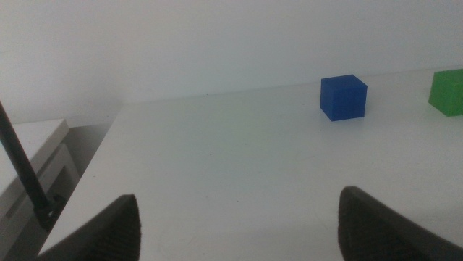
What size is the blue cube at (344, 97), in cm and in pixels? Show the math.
True size ≈ 6.8 cm
Endpoints: (320, 97), (365, 97)
Size in pixels = 365 - 320 = 45 px
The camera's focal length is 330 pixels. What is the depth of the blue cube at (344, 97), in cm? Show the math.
Depth = focal length * true size / size in pixels = 330 * 6.8 / 45 = 49.9 cm
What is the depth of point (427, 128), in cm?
46.0
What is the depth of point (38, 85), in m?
0.632
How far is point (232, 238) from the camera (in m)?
0.330
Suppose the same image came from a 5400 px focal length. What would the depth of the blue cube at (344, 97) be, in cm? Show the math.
Depth = focal length * true size / size in pixels = 5400 * 6.8 / 45 = 816.0 cm
